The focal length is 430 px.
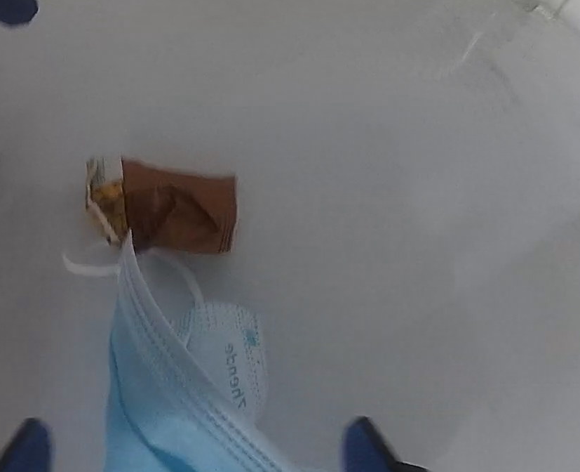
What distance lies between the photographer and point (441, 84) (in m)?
0.288

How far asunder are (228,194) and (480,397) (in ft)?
0.493

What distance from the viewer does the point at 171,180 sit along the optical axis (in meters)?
0.165

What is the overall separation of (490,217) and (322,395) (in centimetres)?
15.0

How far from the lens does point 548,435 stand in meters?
0.188

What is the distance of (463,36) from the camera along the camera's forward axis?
342 millimetres

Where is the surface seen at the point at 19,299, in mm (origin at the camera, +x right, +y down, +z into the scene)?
(-108, 23, 149)

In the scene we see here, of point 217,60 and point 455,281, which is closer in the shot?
point 455,281

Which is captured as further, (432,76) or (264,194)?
(432,76)

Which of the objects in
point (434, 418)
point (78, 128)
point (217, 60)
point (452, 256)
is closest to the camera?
point (434, 418)

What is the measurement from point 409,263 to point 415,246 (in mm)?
11

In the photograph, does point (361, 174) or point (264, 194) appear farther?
point (361, 174)

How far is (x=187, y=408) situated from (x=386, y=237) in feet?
0.451

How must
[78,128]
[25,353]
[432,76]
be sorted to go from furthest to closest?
[432,76] > [78,128] > [25,353]

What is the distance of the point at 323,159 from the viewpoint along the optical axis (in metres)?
0.221

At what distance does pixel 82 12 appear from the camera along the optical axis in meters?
0.239

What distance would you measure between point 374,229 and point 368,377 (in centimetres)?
7.1

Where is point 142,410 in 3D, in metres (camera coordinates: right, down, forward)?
(-0.039, 0.046, 0.104)

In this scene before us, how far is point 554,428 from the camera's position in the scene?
0.624 ft

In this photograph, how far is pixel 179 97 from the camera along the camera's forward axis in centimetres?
21.8

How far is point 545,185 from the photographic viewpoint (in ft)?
0.900

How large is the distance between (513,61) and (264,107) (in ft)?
0.930

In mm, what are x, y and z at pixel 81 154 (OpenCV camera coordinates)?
(-96, -42, 187)
